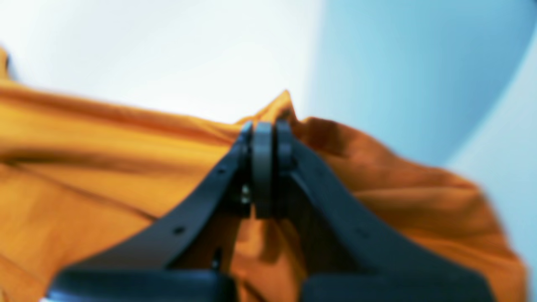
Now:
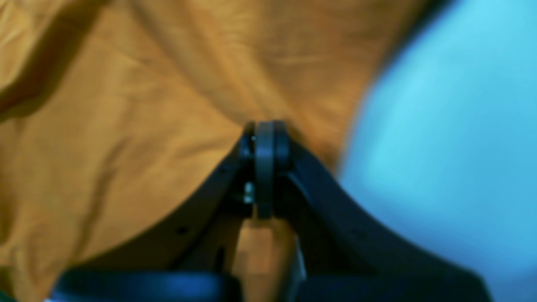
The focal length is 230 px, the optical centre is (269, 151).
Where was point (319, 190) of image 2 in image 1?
on the gripper
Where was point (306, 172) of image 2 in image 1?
on the gripper
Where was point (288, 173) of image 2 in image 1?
on the gripper
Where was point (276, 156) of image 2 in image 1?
on the gripper
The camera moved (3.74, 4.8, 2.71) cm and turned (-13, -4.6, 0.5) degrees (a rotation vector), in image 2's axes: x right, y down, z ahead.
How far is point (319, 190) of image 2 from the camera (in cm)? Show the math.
Same point in image 1: it moves with the camera, so can't triangulate
Depth by eye ~ 7.3 cm
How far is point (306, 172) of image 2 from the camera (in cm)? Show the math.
Same point in image 1: it moves with the camera, so can't triangulate
Depth by eye ~ 8.3 cm
